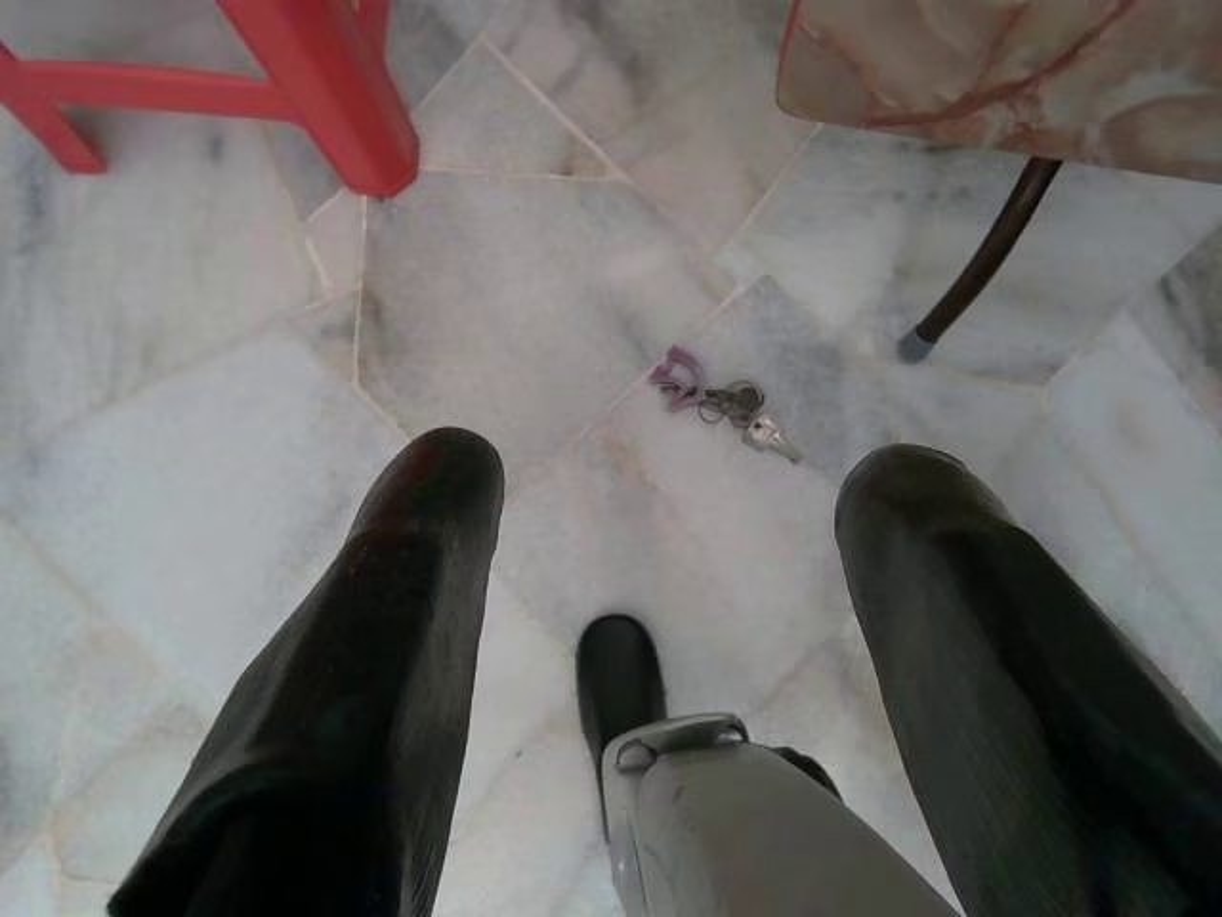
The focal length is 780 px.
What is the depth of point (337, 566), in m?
0.07
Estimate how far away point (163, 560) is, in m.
0.68
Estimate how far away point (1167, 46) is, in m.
0.38
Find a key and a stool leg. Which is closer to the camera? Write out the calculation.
Key: at (766, 438), depth ≈ 69.1 cm
Stool leg: at (312, 46), depth ≈ 55.3 cm
Compare the depths: 55.3 < 69.1
Closer: stool leg
